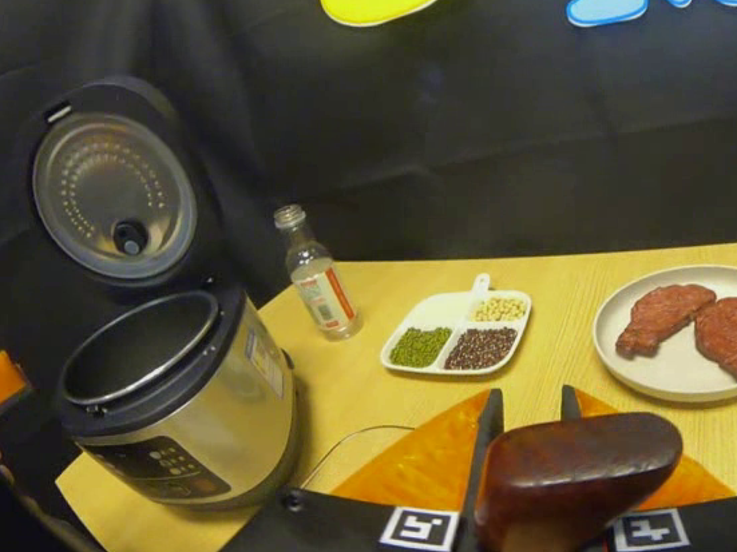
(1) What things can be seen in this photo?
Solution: There is a rice cooker, a clear bottle, a white divided dish of beans and grains, a plate of meat, and a glossy brown object near the gripper.
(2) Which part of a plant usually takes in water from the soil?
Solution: The roots
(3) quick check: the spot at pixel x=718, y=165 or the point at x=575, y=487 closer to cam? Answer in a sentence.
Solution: It's the point at x=575, y=487.
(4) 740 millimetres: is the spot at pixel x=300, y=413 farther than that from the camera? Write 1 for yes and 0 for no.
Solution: 0
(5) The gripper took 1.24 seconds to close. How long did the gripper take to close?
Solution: It took 1.24 seconds to close.
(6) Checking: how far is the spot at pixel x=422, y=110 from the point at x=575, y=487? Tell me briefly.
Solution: Approximately 646 millimetres.
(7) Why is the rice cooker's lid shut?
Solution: It isn't; the lid is open.
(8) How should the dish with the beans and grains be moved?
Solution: Keep it level and move it slowly so that nothing spills or mixes between the sections.
